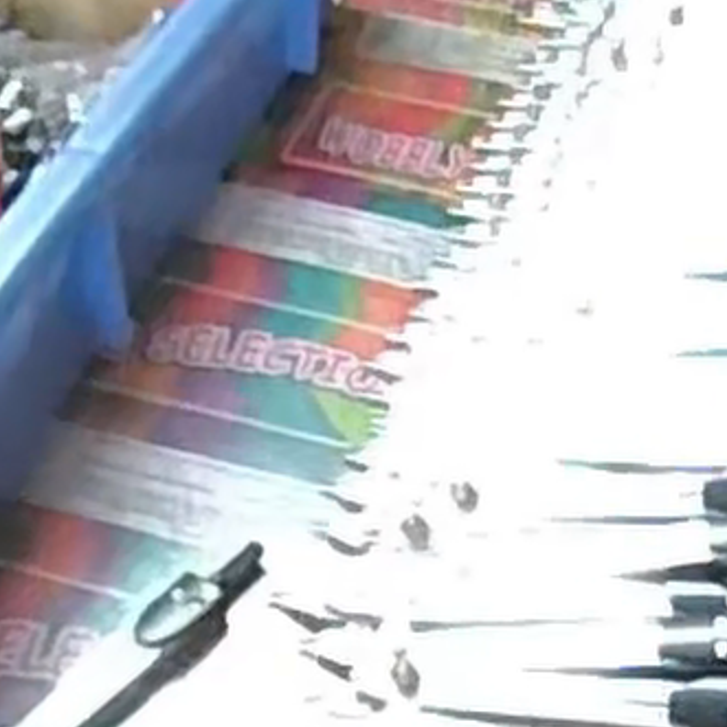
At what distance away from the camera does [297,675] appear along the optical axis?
39.8cm

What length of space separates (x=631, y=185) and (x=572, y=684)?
18.8 centimetres

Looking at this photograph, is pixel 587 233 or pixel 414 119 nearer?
pixel 587 233

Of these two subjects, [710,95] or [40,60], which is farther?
[710,95]

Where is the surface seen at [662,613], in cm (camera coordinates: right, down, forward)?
(7.0, 5.9, 38.2)

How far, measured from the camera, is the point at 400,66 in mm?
588

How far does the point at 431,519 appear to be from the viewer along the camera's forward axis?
421 mm

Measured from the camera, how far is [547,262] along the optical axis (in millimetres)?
489

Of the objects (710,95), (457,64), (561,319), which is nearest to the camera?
(561,319)

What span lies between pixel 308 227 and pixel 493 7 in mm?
145

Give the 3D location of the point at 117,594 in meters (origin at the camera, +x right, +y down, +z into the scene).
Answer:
(-0.062, 0.059, 0.424)

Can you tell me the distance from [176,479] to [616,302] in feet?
0.437

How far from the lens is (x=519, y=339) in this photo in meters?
0.463

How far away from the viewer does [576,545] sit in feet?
1.314

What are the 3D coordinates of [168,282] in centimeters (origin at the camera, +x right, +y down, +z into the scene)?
(-5.9, -2.5, 50.3)

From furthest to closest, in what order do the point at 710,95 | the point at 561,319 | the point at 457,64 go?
the point at 457,64, the point at 710,95, the point at 561,319

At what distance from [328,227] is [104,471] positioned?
120 millimetres

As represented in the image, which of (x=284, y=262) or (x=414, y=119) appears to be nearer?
(x=284, y=262)

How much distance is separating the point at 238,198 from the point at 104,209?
0.107m

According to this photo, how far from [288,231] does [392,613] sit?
16.2cm

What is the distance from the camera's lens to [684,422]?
42.0 cm

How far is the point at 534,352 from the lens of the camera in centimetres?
45.7

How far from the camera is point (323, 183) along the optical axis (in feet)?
1.778
